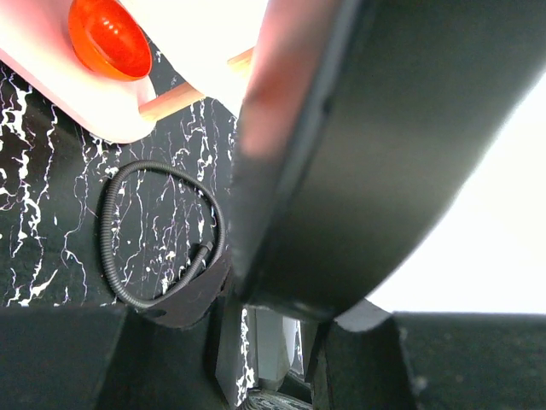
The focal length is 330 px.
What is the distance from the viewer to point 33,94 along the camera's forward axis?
1.295 feet

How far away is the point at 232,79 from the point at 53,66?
0.706 ft

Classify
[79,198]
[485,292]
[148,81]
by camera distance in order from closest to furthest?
[79,198]
[148,81]
[485,292]

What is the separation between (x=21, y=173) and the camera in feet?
1.175

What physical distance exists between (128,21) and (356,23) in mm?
513

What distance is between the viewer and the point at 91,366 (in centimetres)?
3.1

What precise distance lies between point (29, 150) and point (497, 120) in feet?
1.481

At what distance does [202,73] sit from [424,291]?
28.57 inches

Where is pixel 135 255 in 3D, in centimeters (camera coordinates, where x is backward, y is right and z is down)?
(-46.5, -19.5, 6.7)

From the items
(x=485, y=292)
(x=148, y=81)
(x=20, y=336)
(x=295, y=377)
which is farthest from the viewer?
(x=485, y=292)

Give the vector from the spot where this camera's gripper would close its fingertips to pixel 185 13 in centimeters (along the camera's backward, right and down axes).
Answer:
(-22.4, -9.8, -24.0)

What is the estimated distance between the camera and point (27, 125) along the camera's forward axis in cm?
37.7

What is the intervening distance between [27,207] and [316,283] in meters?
0.396

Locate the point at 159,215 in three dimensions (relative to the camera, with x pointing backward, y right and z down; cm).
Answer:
(-52.8, -18.3, 1.2)

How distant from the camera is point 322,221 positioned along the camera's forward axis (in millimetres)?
60

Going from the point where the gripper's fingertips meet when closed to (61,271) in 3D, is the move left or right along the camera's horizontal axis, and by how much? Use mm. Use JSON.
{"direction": "left", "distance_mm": 237}

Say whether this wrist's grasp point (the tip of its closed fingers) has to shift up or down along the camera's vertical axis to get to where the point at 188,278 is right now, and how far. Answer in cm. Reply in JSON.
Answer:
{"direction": "down", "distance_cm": 9.5}

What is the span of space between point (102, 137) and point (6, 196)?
14.5 centimetres

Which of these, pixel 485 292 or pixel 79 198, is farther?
pixel 485 292

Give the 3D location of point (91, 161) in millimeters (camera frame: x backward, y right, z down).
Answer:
(-443, -245, -62)

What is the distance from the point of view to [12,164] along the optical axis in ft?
1.157

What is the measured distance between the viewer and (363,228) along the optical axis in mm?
60

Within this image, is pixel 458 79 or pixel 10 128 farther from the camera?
pixel 10 128

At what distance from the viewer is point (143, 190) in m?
0.512

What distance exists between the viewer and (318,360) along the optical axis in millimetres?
72

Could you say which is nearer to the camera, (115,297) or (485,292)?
(115,297)

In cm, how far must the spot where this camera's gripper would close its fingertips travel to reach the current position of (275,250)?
8.3
